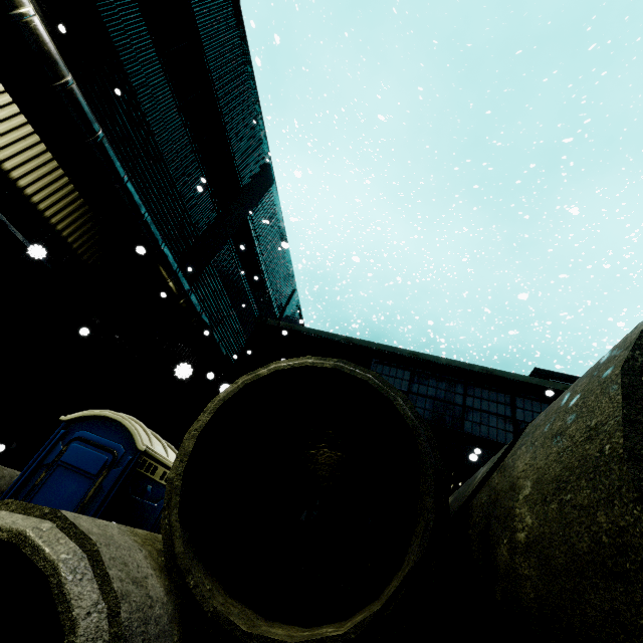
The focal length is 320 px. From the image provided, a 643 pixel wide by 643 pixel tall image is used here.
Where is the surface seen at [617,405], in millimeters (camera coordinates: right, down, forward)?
(935, 265, 1016)

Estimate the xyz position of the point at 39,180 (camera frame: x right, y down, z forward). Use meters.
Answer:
(-5.64, -2.82, 6.43)

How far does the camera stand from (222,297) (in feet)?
43.7

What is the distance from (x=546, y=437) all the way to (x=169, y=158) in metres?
10.9

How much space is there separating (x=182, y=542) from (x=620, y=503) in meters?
2.31

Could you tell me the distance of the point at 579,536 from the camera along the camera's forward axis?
41.5 inches

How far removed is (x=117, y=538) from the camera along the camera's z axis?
1934 mm

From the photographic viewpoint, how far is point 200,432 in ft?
8.41

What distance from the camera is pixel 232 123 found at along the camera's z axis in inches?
460

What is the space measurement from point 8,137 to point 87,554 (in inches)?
301

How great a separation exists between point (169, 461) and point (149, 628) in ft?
12.2

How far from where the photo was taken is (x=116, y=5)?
712 cm

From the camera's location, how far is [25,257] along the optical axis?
6.47m

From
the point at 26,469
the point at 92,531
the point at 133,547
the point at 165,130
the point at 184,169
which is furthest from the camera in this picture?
the point at 184,169

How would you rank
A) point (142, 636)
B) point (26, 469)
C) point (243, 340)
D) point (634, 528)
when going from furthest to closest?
point (243, 340) → point (26, 469) → point (142, 636) → point (634, 528)

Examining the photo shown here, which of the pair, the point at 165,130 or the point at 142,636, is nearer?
the point at 142,636

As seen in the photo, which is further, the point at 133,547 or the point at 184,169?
the point at 184,169

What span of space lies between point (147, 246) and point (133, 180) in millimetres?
2302

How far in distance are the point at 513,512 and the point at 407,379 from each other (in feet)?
25.5

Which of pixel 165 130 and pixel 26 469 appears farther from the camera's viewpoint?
pixel 165 130

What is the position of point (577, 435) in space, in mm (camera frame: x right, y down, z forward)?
(949, 423, 1193)

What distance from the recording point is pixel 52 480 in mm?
4273

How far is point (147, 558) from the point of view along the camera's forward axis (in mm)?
2002
